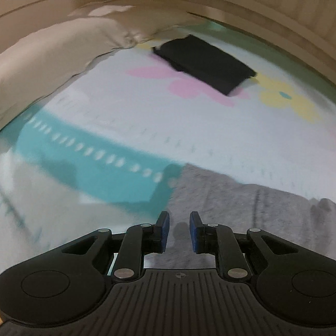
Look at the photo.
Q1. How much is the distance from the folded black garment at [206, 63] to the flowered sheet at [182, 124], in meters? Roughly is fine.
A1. My estimate is 0.24 m.

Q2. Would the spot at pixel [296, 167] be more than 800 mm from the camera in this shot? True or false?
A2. False.

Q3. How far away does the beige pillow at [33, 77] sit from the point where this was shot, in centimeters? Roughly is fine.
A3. The camera is 28 cm from the beige pillow at [33, 77].

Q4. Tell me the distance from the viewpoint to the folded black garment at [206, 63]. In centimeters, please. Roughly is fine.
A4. Approximately 44 cm.

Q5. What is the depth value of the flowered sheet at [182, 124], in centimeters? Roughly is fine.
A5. I'd say 33 cm.

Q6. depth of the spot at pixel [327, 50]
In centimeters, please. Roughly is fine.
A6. Close to 68 cm.

